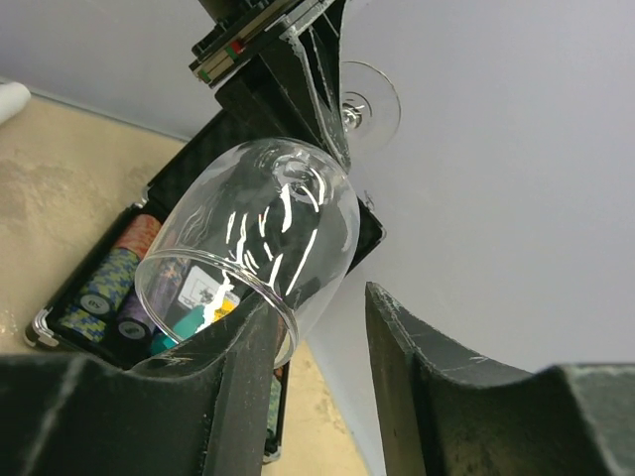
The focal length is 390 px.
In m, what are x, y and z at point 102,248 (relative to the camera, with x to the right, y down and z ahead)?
(-0.236, 0.005, 0.411)

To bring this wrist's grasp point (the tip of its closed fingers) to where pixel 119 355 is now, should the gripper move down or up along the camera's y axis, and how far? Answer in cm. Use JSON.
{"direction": "down", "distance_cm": 9.0}

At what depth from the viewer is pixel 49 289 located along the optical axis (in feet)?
1.24

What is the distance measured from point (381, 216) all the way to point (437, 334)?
0.59m

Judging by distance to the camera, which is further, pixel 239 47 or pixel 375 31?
pixel 375 31

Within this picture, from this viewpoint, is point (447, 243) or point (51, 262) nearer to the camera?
point (51, 262)

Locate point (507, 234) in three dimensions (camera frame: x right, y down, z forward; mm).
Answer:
(277, -15, 590)

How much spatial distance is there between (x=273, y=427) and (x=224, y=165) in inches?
15.52

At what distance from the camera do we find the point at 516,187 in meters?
0.58

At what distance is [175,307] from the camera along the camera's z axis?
0.450 ft

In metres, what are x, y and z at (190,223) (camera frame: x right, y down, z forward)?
(-0.047, -0.007, 0.138)

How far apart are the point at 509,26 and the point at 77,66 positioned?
0.63 meters

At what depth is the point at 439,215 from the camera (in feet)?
2.08

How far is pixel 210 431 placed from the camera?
0.06 meters

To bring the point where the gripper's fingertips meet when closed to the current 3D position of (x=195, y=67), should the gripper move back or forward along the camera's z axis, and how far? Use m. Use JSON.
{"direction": "forward", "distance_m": 0.060}

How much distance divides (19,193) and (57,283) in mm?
106

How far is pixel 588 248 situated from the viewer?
21.40 inches

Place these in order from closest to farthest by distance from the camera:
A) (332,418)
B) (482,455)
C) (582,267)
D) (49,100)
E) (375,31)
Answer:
1. (482,455)
2. (49,100)
3. (582,267)
4. (332,418)
5. (375,31)

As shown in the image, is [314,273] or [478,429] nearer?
[478,429]

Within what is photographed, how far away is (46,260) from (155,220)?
0.400ft

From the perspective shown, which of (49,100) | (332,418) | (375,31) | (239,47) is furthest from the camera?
(375,31)

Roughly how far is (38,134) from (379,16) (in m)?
0.56

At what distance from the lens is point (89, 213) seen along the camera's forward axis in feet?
1.51

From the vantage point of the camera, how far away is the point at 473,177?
612 millimetres

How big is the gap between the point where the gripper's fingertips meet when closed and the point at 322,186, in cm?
4.5

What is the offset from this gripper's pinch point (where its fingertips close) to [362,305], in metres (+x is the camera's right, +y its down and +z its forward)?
(0.067, 0.090, 0.535)

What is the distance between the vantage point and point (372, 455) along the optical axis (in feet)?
2.19
